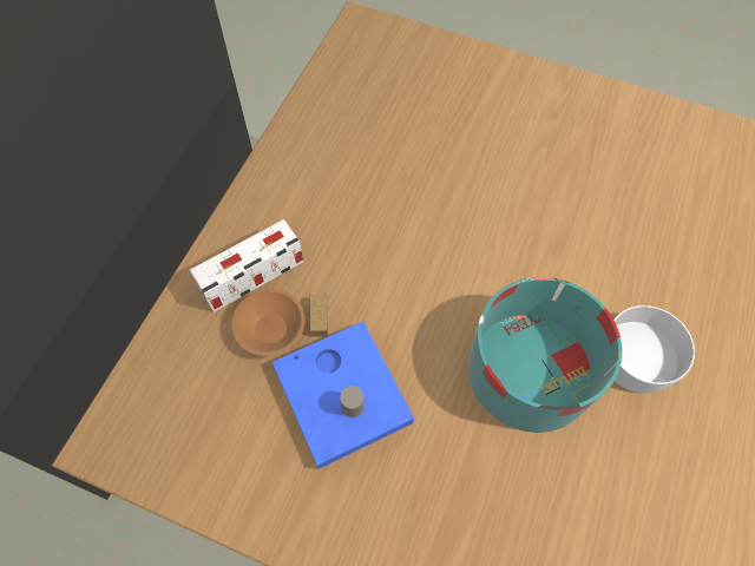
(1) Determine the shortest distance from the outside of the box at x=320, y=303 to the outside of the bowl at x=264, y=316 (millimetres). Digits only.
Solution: 7
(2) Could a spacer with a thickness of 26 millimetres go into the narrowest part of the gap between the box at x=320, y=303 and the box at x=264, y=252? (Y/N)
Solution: Y
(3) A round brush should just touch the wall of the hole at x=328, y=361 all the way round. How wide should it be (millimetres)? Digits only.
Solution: 32
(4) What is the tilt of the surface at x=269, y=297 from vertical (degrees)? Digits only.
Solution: 42
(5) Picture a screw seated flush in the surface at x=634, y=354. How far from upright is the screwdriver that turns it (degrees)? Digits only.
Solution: 0
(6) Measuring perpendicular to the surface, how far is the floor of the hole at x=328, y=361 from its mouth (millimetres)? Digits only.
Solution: 11
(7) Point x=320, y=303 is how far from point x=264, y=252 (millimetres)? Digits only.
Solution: 97
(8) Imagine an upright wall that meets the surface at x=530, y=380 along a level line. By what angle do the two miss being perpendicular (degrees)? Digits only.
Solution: 0
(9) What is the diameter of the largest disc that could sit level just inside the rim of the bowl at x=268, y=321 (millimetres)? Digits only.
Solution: 84
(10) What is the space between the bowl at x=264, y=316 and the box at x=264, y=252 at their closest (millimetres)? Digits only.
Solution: 17
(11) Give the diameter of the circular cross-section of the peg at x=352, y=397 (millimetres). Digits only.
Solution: 27
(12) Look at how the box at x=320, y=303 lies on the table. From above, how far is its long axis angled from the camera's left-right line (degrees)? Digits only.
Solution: 87
